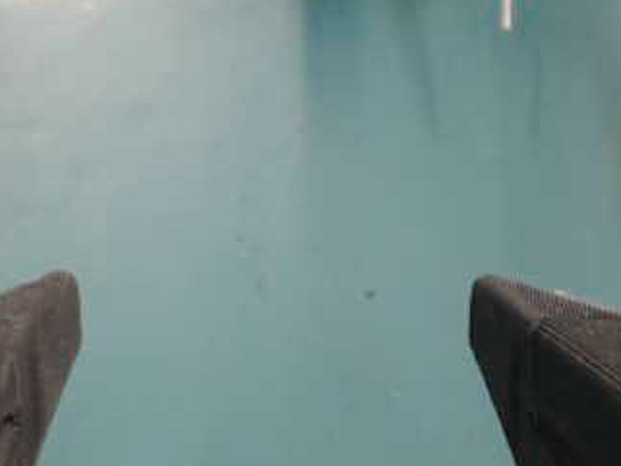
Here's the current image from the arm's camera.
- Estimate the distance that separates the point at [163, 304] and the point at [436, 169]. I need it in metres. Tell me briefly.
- Best guess: 0.077m.
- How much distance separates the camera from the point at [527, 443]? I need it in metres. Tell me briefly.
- Roughly 0.154m.
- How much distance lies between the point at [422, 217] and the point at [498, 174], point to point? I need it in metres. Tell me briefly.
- Straight line: 0.023m.
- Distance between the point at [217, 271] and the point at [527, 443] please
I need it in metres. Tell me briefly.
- ~0.152m
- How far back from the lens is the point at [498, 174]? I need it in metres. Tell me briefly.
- That's 0.312m.
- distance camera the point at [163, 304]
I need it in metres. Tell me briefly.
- Around 0.292m.
